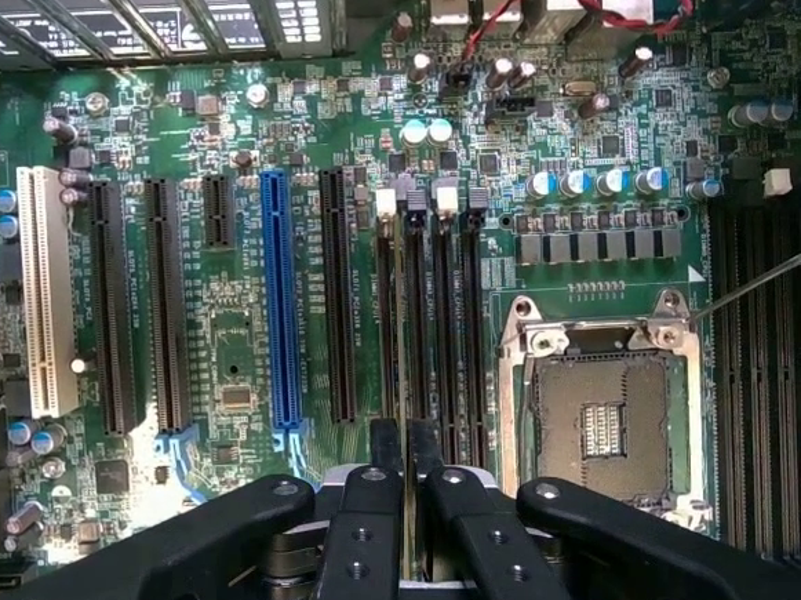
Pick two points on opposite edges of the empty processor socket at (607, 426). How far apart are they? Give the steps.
Physical size ≈ 4.9 cm
Endpoints: (538, 429), (667, 425)
Apparent size = √((667 - 538)² + (429 - 425)²) = 129 px
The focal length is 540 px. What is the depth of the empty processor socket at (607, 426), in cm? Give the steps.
Depth = focal length × physical size / apparent size = 540 × 4.9 / 129 = 20.5 cm
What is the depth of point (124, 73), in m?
0.199
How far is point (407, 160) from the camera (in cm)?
20.2
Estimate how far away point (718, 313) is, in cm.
20.5
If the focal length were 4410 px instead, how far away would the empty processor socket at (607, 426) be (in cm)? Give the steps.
Depth = focal length × physical size / apparent size = 4410 × 4.9 / 129 = 167.5 cm
